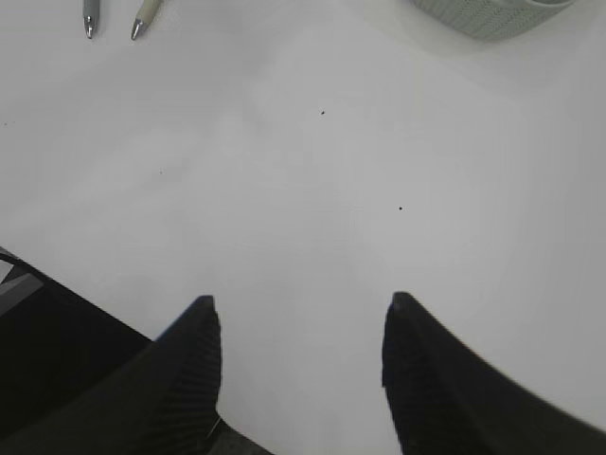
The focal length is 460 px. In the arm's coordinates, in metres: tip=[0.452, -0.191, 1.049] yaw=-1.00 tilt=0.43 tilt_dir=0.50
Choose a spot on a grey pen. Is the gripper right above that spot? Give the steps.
Grey pen: at (89, 27)
Going straight down, the gripper lands at: (283, 240)
Error right in the picture ~ -0.160 m
Error up in the picture ~ 0.178 m
Picture right, in the arm's axes = (cos(yaw), sin(yaw)) = (cos(-1.00), sin(-1.00)) = (0.540, -0.841)
Picture up, in the arm's axes = (-sin(yaw), cos(yaw)) = (0.841, 0.540)
Move = error right * picture right + error up * picture up = -0.160 * (0.540, -0.841) + 0.178 * (0.841, 0.540) = (0.063, 0.231) m
Target = tip + move = (0.452, -0.191) + (0.063, 0.231) = (0.515, 0.040) m
Distance to move = sqrt(0.063**2 + 0.231**2) = 0.239 m
Lined up (within 0.02 m)? 0.239 >= 0.02, so no
